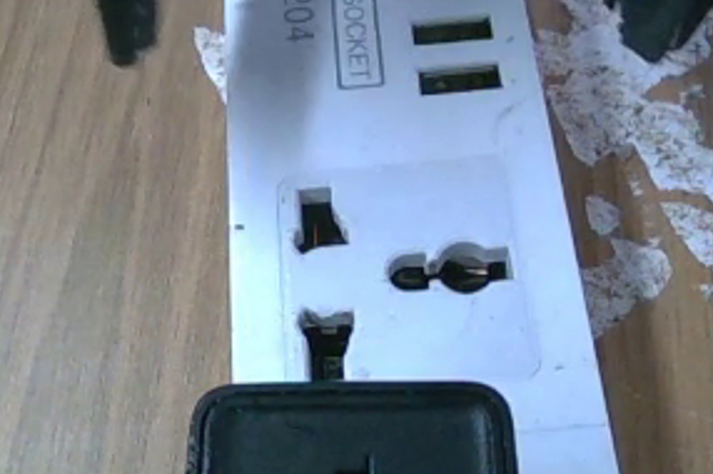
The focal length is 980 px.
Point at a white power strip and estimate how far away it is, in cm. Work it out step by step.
Pixel: (397, 200)
Edge pixels: (234, 282), (566, 215)
Span in pixels = √((566 - 234)² + (282 - 215)²) = 339 px
Real span ≈ 4.8 cm
Depth = focal length × real span / span in pixels = 980 × 4.8 / 339 = 13.9 cm
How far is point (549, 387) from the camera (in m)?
0.13
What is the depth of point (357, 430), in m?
0.08
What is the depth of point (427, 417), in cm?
7.7
